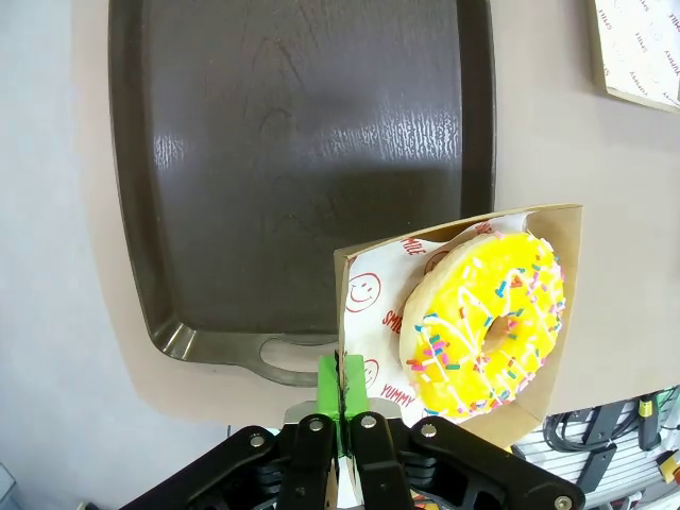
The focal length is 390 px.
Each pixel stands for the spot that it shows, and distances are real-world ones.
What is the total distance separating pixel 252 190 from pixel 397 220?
0.376ft

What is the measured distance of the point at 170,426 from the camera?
152.6cm

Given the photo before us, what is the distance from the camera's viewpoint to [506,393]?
16.0 cm

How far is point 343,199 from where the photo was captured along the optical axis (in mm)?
288

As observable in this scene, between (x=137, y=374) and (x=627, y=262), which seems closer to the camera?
(x=627, y=262)

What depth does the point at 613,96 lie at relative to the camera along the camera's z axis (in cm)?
24.4

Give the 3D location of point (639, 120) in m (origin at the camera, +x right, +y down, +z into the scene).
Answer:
(0.263, -0.123, 0.247)

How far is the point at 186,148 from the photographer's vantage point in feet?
0.92

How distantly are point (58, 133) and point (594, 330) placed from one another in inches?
21.85

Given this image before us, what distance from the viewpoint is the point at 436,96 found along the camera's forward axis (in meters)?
0.26

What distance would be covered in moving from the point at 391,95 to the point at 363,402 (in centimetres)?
22.0

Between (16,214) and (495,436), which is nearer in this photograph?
(495,436)

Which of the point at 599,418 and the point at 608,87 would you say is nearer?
the point at 608,87

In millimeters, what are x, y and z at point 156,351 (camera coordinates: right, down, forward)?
(-186, 93, 356)

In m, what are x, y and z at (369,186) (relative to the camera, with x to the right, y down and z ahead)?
(0.022, -0.055, 0.283)

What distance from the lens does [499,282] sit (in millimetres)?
147

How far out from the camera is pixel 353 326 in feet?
0.48

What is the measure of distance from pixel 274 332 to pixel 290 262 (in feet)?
0.22

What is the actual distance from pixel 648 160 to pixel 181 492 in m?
0.39

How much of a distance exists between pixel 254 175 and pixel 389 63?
132mm

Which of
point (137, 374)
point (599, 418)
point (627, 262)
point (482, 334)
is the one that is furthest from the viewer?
point (599, 418)

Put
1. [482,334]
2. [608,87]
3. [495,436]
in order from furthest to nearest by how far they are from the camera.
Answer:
[608,87] > [495,436] > [482,334]

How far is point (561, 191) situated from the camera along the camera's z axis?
276 mm
